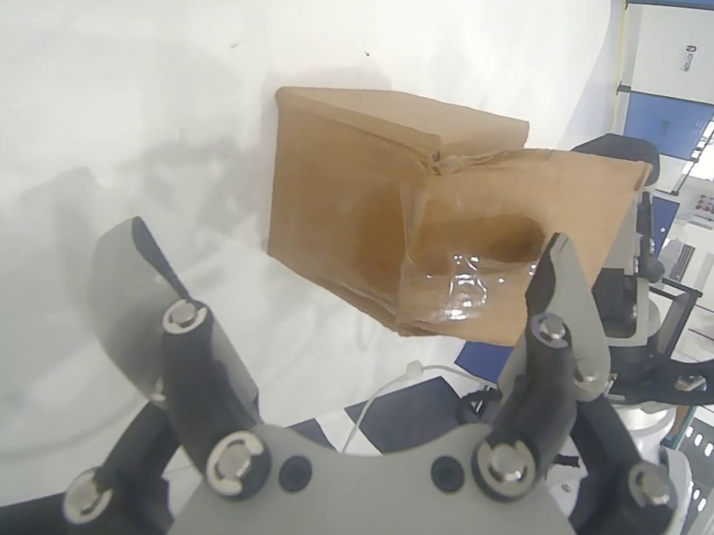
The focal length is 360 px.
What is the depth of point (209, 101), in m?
0.130
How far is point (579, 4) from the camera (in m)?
0.403
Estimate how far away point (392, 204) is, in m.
0.119
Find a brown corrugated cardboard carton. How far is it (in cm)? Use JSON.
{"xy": [420, 210], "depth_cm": 11.4}
